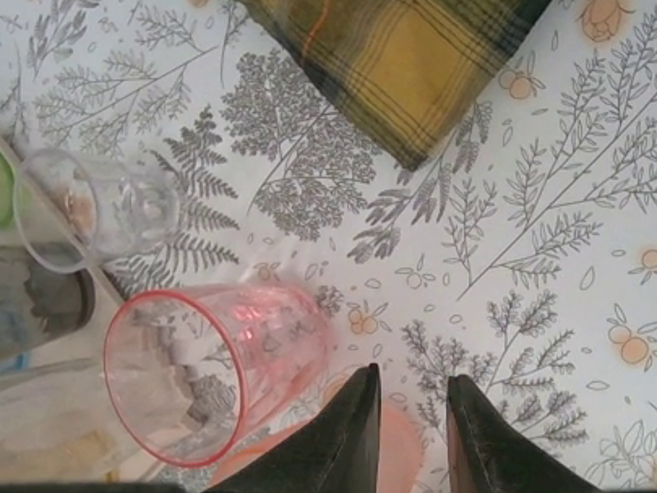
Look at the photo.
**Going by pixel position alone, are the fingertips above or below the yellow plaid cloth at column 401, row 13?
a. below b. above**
a

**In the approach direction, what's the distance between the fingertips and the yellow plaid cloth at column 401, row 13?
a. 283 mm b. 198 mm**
b

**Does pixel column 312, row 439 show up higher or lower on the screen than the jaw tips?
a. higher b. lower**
b

